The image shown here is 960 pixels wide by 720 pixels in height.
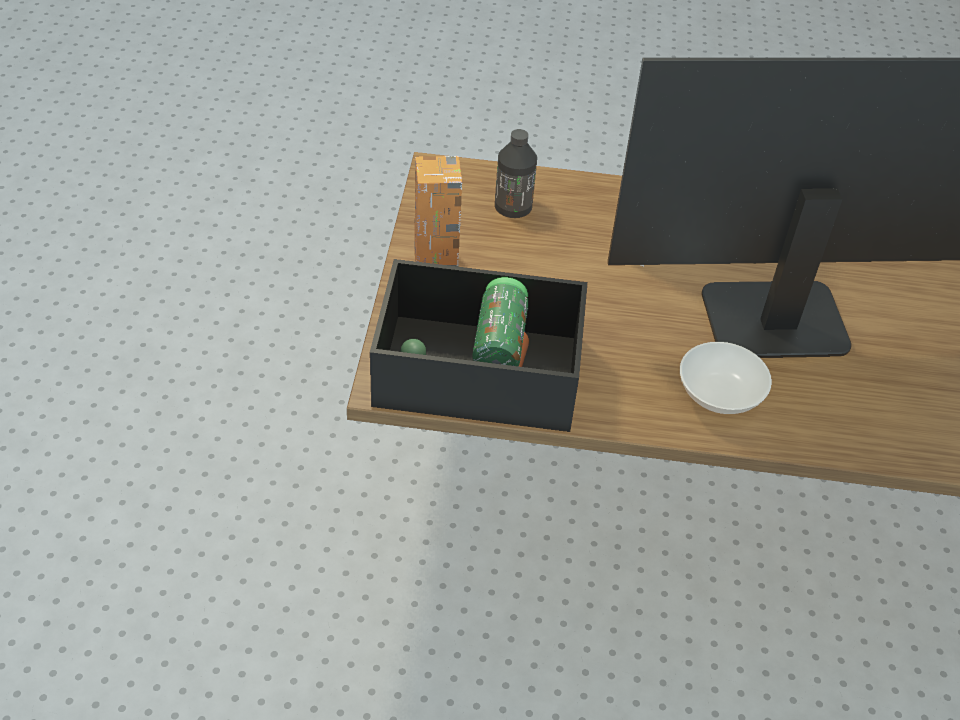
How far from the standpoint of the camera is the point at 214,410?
2.618 m

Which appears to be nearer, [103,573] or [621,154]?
[103,573]

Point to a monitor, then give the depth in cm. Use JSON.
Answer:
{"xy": [789, 181], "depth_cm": 171.7}

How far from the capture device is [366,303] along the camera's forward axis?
9.417ft

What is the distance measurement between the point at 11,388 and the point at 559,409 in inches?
58.12

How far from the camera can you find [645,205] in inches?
68.13

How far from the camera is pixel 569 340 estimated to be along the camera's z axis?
188.0 cm

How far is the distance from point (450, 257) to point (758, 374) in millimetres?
527

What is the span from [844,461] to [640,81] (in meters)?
0.637

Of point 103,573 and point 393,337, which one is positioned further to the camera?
point 103,573

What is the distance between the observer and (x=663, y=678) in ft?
7.303

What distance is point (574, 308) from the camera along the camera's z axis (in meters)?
1.836

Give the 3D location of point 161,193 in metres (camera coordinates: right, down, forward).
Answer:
(-0.840, -0.439, 3.113)

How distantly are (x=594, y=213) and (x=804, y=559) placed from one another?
876mm

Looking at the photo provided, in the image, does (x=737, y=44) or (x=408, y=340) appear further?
(x=737, y=44)

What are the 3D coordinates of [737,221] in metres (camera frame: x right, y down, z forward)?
(0.385, -0.207, 1.767)

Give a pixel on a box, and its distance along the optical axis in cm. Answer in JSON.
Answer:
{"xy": [437, 209], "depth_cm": 185.8}

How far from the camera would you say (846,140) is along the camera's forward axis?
1.669 metres

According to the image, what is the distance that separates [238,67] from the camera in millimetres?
3524
